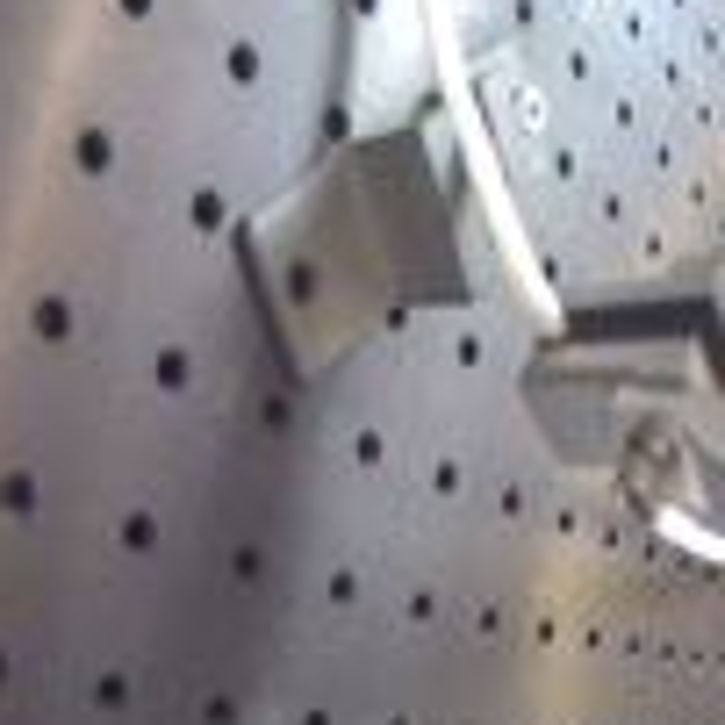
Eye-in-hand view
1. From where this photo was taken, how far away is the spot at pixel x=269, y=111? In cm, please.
Somewhere near 15.3 centimeters.
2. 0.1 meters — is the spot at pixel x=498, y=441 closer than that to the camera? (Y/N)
N.
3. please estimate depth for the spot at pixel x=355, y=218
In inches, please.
The spot at pixel x=355, y=218 sits about 6.4 inches away.
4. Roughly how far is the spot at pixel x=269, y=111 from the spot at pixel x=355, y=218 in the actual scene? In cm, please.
They're about 2.6 centimeters apart.
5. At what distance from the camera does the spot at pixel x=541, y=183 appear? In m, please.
The spot at pixel x=541, y=183 sits about 0.203 meters away.
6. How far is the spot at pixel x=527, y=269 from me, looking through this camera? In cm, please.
That's 13.5 centimeters.
